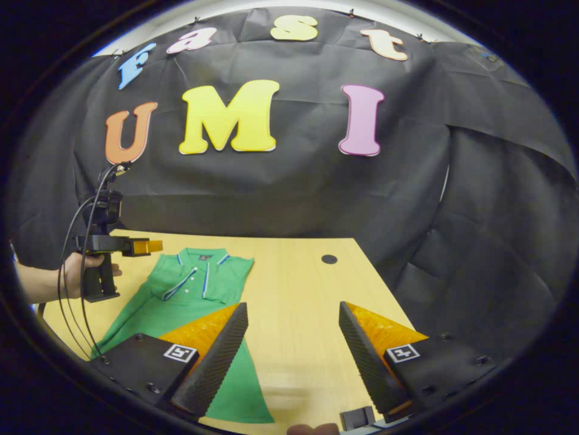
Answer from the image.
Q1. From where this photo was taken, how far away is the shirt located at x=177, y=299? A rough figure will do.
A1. about 15 in

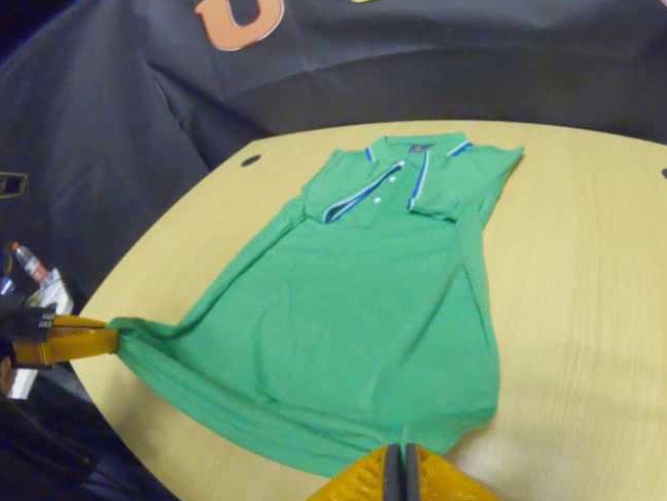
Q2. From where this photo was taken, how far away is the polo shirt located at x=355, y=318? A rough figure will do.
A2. about 12 in

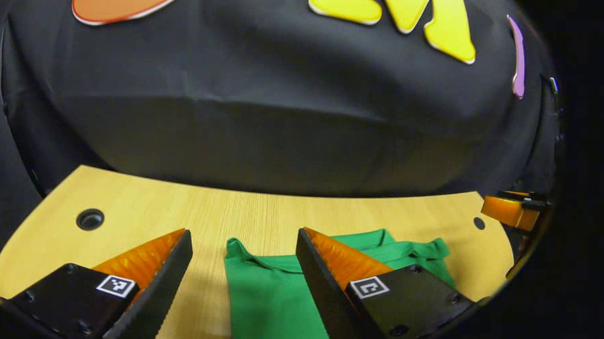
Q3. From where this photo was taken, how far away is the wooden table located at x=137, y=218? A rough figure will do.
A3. about 9 in

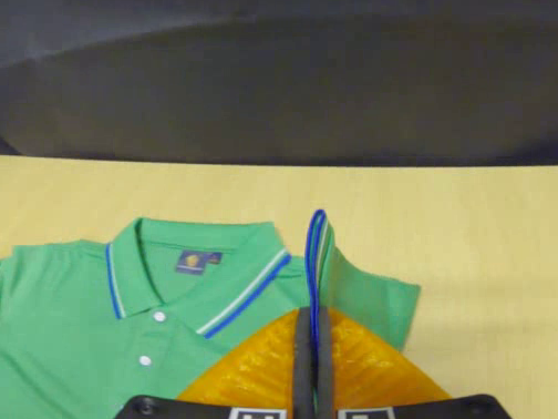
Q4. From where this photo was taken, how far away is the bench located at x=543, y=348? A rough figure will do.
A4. about 7 in

